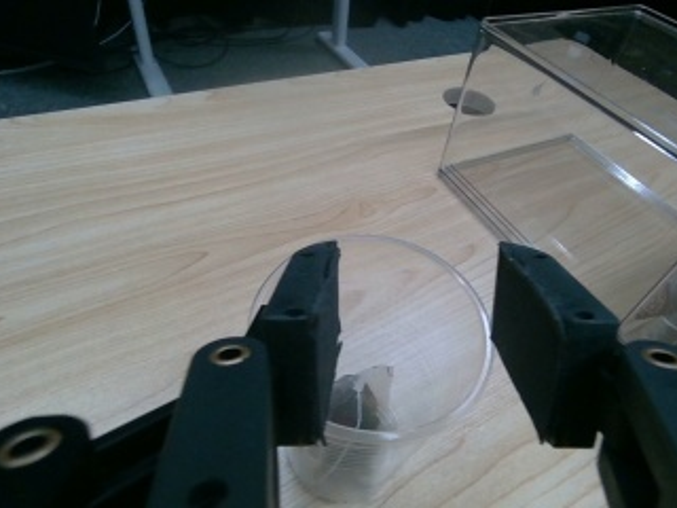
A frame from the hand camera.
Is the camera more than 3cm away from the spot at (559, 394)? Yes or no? Yes
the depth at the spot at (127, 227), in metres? Around 0.272m
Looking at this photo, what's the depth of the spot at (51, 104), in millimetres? Around 1378mm
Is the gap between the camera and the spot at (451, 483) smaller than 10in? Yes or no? Yes
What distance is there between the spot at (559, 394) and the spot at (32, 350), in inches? Around 8.9in
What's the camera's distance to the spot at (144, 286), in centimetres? Around 24.5cm
